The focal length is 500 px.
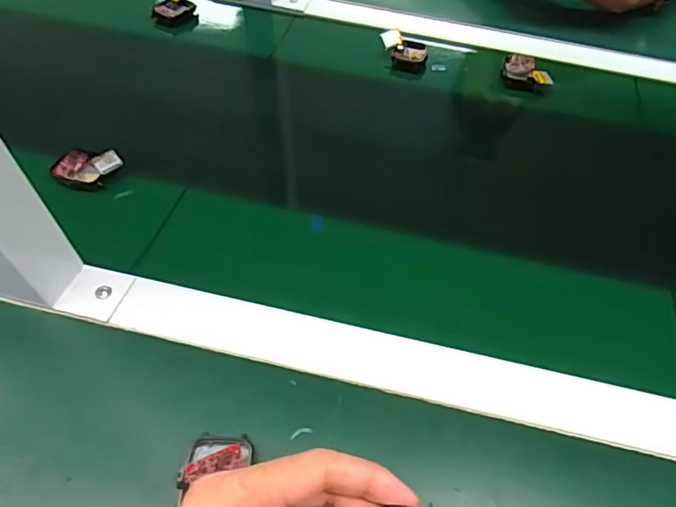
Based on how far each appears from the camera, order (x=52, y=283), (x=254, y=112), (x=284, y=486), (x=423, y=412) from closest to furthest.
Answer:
(x=284, y=486) → (x=423, y=412) → (x=52, y=283) → (x=254, y=112)

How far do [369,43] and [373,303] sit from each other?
351 millimetres

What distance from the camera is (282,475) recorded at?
21.2 cm

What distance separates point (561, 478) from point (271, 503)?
0.606 ft

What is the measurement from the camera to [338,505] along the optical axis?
0.235 meters

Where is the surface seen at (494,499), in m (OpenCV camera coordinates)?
(0.091, 0.143, 0.284)

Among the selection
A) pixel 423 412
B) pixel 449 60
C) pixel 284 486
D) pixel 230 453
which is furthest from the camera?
pixel 449 60

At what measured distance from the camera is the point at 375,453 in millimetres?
302

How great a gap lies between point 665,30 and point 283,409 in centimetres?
71.1

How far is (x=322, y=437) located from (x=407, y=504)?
91 millimetres

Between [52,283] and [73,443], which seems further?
[52,283]

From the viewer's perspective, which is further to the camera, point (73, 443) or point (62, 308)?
point (62, 308)

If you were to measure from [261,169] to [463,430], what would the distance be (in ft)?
1.954

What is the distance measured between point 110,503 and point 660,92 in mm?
647

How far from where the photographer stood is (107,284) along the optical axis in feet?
1.217

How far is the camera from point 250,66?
0.689 m

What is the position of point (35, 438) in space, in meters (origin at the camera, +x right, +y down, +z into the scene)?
(-0.175, 0.108, 0.309)

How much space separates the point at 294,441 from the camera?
0.307 m

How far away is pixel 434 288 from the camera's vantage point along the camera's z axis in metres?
0.425

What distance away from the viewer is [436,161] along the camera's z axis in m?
1.126

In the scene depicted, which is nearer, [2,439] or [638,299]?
[2,439]

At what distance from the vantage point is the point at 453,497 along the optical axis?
0.287 metres

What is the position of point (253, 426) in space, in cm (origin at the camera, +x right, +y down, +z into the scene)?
(-5.1, 10.5, 31.1)
